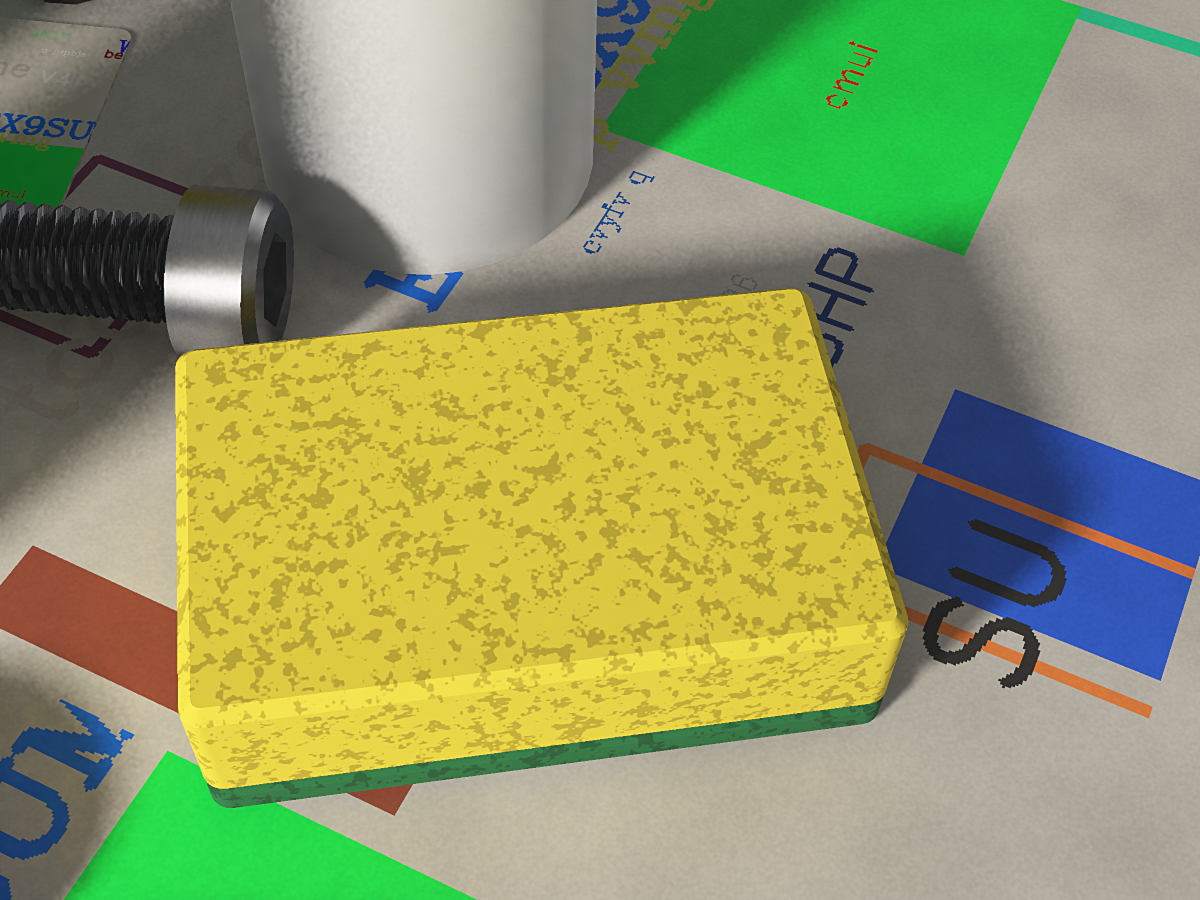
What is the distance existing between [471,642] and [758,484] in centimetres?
5.1

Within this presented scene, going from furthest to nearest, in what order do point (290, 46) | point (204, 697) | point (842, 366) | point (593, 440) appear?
1. point (842, 366)
2. point (290, 46)
3. point (593, 440)
4. point (204, 697)

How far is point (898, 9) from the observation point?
1.198 feet

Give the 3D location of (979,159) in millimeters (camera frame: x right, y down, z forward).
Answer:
(78, -59, 338)

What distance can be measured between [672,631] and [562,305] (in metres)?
0.094

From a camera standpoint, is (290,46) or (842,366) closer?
(290,46)

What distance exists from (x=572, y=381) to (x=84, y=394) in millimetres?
95

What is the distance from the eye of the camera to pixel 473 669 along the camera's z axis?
0.764 feet

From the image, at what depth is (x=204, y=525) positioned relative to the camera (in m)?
0.246

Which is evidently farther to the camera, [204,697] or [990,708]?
[990,708]

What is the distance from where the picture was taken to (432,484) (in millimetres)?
251

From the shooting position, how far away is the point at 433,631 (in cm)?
23.6

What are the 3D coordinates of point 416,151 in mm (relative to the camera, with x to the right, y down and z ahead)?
(-32, -52, 290)

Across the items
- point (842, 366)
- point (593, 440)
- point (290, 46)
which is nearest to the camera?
point (593, 440)

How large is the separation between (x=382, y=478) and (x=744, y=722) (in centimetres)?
6.7

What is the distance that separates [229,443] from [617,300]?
0.088 meters

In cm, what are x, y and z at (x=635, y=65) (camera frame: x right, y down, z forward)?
(0.8, -8.2, 35.3)

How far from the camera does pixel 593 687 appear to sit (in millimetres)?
237

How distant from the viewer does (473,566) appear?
24.3cm

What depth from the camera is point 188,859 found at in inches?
9.72

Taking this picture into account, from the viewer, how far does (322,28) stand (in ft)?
0.890

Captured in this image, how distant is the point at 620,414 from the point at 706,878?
72mm

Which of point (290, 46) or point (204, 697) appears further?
point (290, 46)
